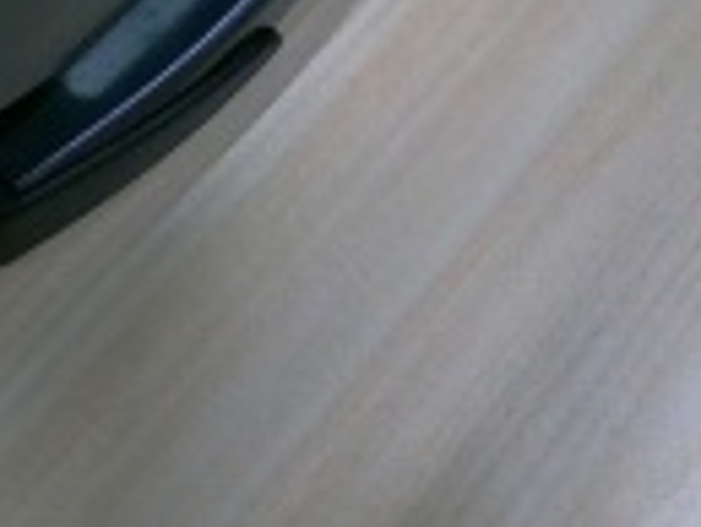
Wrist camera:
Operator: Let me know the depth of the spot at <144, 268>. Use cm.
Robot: About 16.0 cm
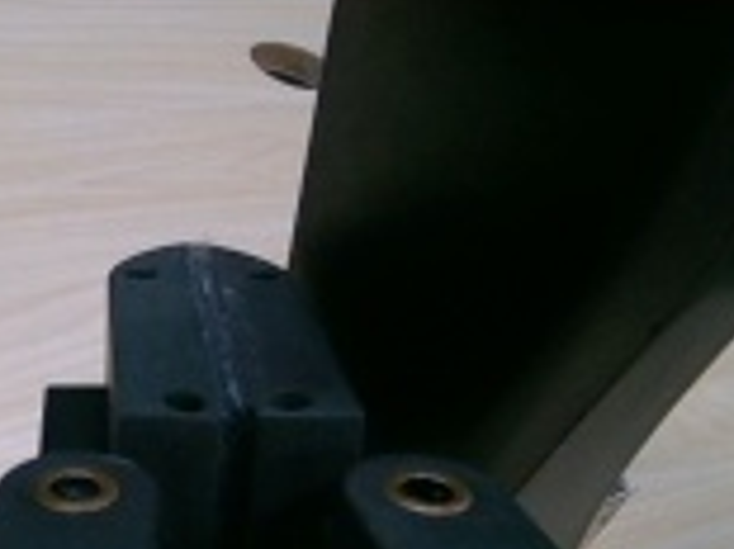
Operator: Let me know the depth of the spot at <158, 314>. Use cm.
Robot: About 10.0 cm
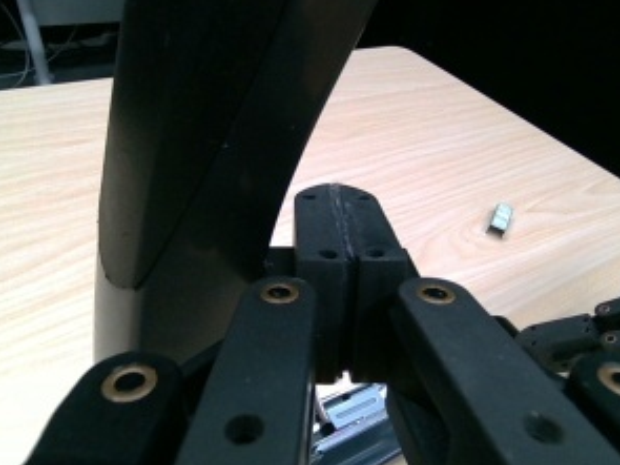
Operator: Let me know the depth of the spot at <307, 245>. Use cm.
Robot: About 9.1 cm
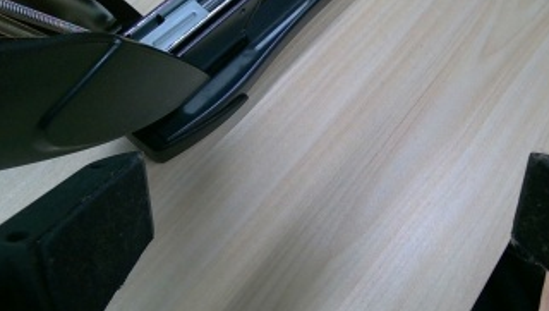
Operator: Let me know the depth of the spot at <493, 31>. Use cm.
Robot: About 21.0 cm
